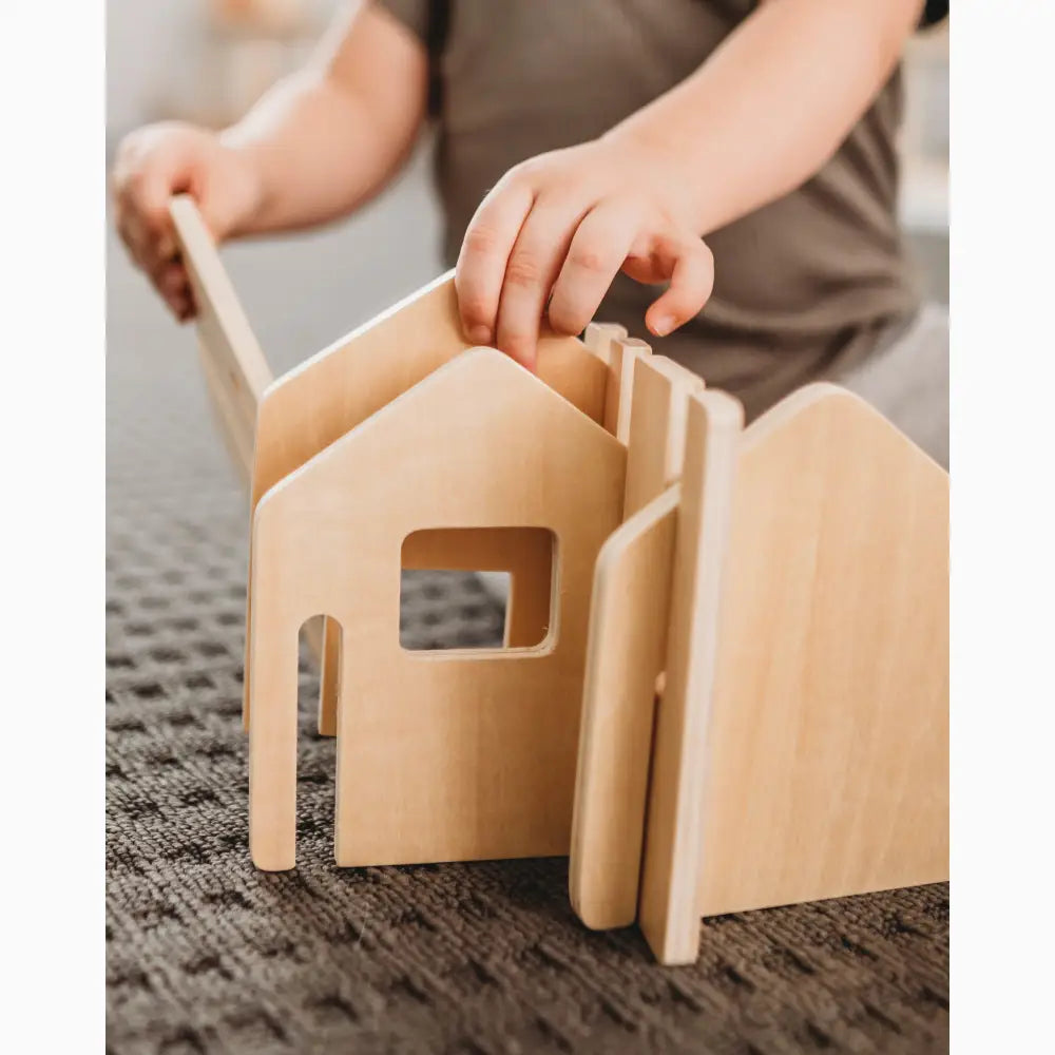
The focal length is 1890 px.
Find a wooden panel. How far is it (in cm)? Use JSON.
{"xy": [690, 683], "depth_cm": 52.9}
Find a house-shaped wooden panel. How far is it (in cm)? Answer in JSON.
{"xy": [395, 698], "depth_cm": 58.3}
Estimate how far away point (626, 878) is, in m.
0.56
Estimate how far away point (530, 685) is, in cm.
59.0
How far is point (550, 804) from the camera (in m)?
0.60
